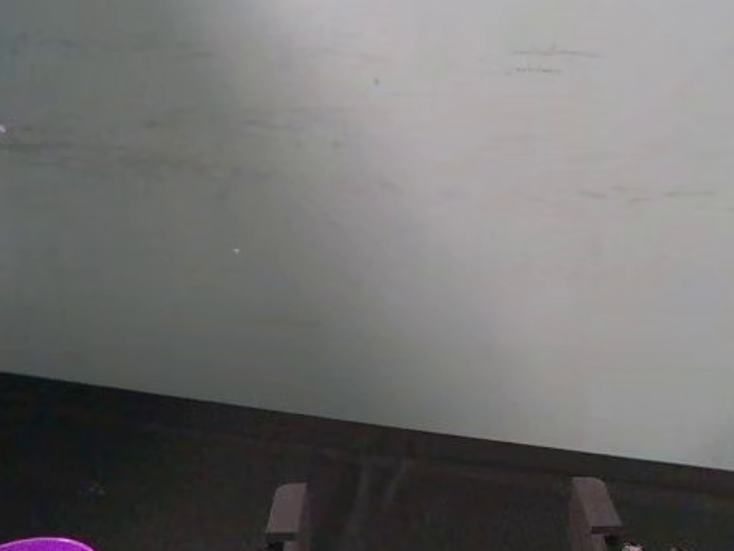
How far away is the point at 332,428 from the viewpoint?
0.492 metres

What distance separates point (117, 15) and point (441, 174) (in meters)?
0.425

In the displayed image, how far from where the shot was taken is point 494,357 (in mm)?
776

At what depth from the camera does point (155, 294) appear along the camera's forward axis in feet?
2.843

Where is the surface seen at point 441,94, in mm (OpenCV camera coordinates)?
(81, -197, 701)

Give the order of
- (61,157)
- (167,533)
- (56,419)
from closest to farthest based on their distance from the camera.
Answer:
(167,533)
(56,419)
(61,157)

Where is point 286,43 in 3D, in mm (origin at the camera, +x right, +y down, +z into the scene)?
(-90, -260, 727)

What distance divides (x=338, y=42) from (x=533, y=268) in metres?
0.333

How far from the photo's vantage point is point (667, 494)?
1.386 feet

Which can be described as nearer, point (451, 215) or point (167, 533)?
point (167, 533)

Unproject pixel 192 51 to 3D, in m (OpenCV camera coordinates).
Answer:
(-0.203, -0.260, 0.758)

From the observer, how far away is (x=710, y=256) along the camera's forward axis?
0.681 meters

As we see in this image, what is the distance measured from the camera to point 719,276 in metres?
0.685

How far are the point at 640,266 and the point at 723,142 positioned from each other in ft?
0.501

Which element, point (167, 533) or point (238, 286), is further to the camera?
point (238, 286)

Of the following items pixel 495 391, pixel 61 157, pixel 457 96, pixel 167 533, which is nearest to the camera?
pixel 167 533

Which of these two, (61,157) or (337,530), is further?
(61,157)

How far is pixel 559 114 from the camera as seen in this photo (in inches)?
26.65

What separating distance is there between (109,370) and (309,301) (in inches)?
12.84

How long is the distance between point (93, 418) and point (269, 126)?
0.393 m

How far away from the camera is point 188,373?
0.892 meters

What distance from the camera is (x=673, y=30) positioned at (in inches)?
24.62

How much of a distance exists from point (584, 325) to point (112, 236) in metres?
0.602
